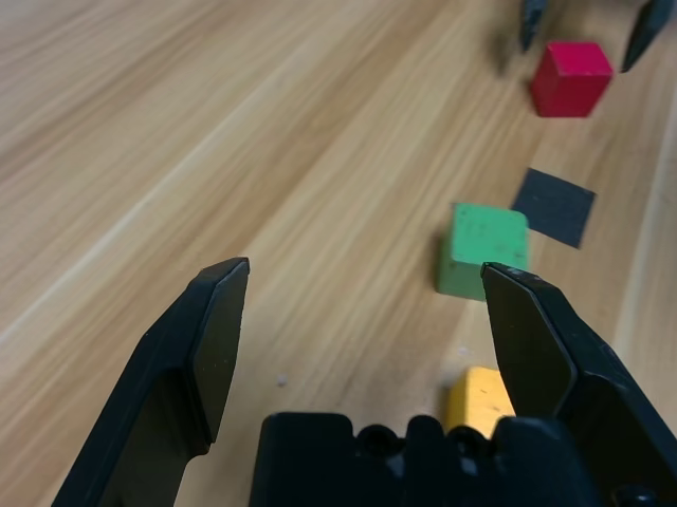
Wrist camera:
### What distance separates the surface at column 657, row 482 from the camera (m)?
The depth is 0.064 m.

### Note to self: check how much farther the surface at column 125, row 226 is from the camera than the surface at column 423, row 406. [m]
About 0.066 m further away.

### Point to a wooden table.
column 287, row 189

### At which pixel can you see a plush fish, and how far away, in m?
I can't find the plush fish in this picture.

